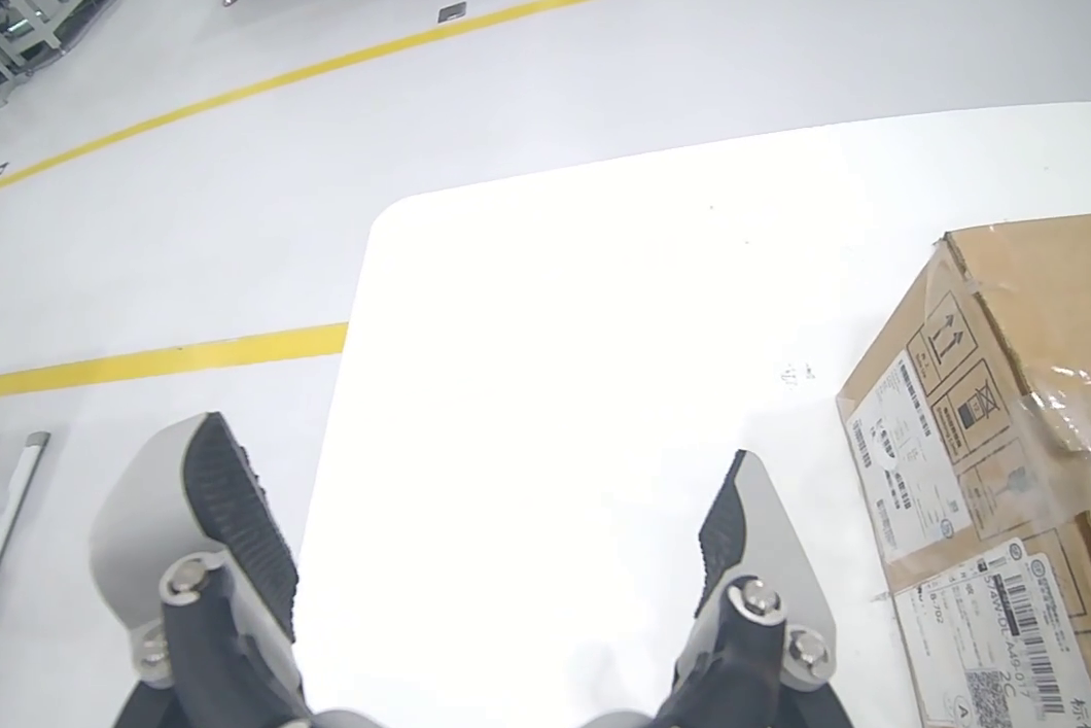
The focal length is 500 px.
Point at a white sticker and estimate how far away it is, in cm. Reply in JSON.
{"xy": [911, 488], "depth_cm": 26.9}
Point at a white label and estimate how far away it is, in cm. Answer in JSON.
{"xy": [989, 635], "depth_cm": 21.1}
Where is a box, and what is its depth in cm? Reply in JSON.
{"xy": [1002, 409], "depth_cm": 19.3}
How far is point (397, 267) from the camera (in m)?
0.534
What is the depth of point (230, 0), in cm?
261.2
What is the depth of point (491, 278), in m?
0.492
